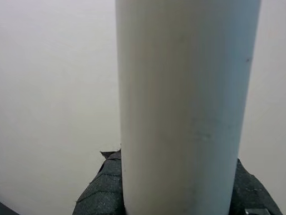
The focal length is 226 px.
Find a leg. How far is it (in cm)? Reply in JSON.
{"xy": [187, 128], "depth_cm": 5.5}
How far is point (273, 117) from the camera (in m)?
0.455
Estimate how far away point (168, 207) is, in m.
0.058
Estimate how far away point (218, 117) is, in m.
0.057
